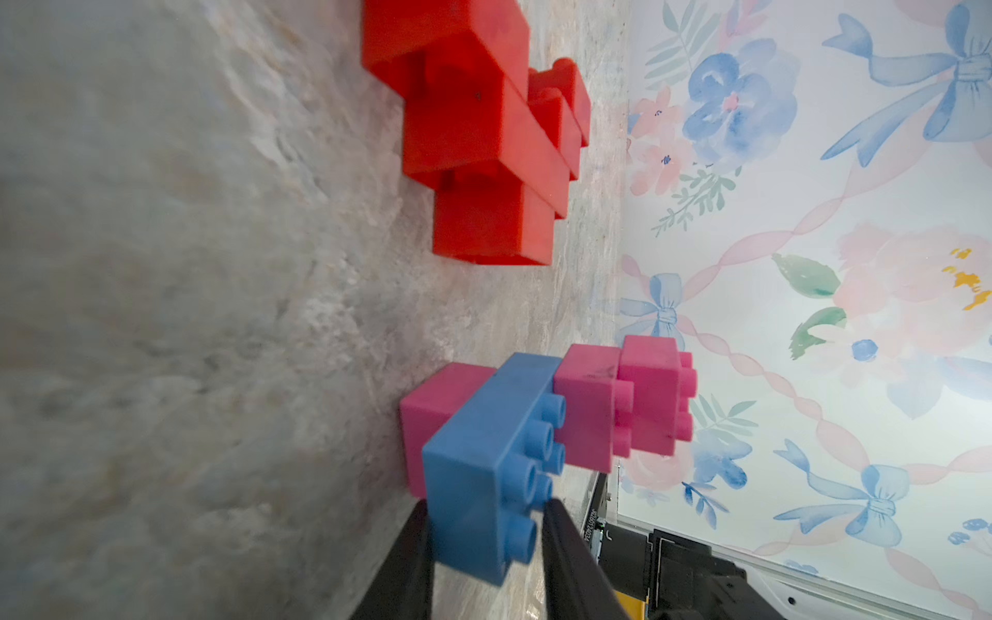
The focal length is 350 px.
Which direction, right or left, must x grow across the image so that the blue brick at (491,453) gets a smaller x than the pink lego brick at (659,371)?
Right.
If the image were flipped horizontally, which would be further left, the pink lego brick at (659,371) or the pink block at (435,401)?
The pink lego brick.
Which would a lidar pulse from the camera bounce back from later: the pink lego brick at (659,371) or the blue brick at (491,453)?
The pink lego brick.
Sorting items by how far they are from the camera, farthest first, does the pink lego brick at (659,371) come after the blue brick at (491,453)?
No.
